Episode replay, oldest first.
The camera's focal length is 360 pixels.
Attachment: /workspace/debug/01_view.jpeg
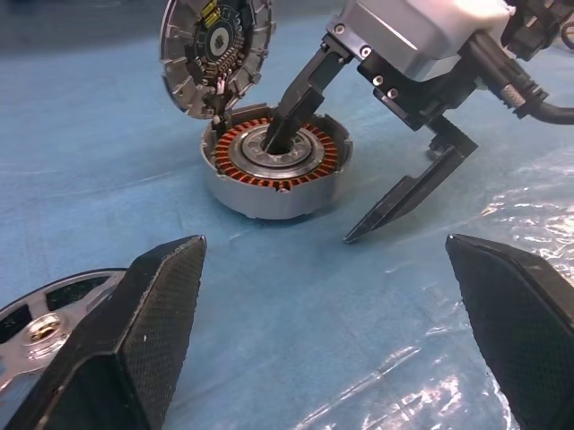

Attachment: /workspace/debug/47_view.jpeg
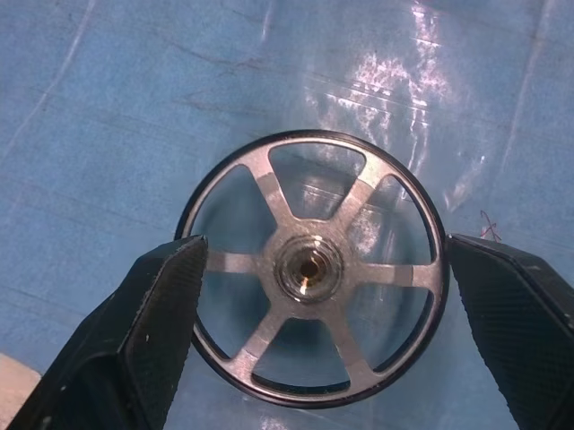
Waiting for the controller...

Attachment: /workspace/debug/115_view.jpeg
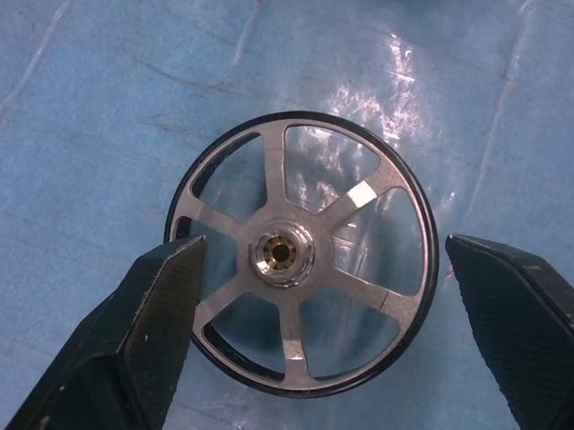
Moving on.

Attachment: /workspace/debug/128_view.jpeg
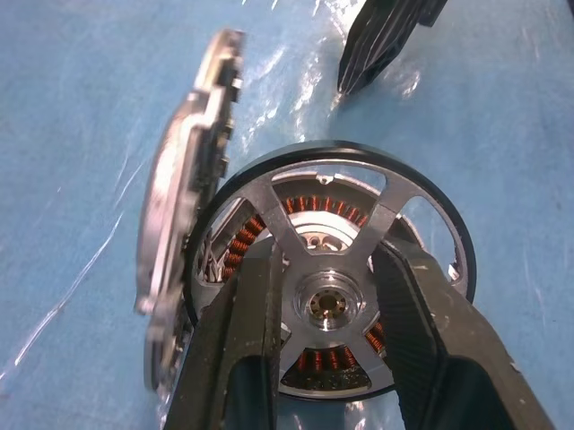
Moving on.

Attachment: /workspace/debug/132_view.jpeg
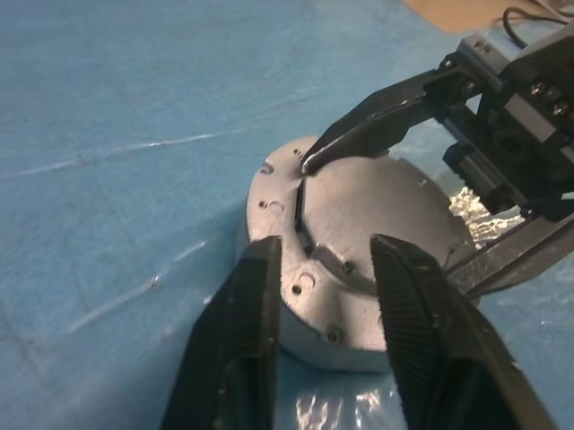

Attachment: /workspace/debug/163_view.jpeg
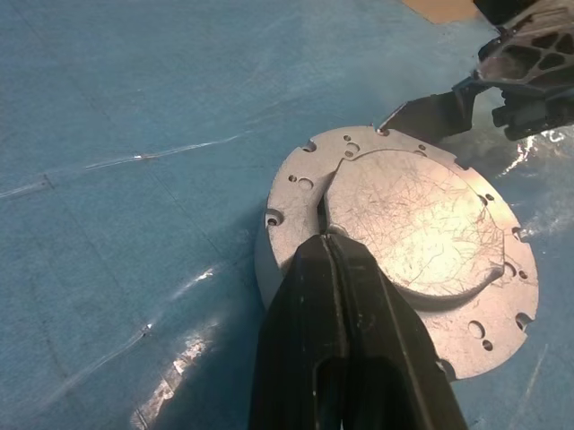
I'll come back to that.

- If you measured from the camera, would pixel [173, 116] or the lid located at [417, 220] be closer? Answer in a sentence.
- That would be the lid located at [417, 220].
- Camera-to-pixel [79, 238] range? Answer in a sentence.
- Pixel [79, 238] sits about 12.1cm away.
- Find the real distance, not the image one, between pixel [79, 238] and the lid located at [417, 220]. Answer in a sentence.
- I get 11.6cm.
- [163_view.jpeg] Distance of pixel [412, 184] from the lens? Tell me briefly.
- Around 12.8cm.
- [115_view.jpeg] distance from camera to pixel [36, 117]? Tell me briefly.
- About 13.5cm from the camera.
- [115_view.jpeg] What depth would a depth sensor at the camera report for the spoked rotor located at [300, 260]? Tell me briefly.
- Somewhere near 10.0cm.
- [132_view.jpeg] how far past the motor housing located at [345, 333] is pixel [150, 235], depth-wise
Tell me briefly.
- Looks like 3.8cm.
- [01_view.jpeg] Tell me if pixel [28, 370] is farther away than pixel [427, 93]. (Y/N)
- N
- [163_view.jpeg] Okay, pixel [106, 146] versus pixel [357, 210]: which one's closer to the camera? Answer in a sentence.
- Pixel [357, 210] is in front.
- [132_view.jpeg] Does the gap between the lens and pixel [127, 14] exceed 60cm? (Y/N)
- N
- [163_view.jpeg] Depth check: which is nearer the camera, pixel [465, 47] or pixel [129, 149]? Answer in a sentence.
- Pixel [129, 149] is in front.
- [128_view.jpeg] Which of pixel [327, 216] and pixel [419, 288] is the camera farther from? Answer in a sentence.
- It's pixel [327, 216].
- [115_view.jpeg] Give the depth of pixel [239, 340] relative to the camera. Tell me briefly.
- 12.7cm, roughly.
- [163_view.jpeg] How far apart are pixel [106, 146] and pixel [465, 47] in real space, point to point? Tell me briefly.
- About 36.1cm.
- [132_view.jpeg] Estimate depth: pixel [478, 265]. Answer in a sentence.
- The depth is 10.8cm.
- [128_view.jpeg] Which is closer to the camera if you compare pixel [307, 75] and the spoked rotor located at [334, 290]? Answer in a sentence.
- Pretty sure it's the spoked rotor located at [334, 290].
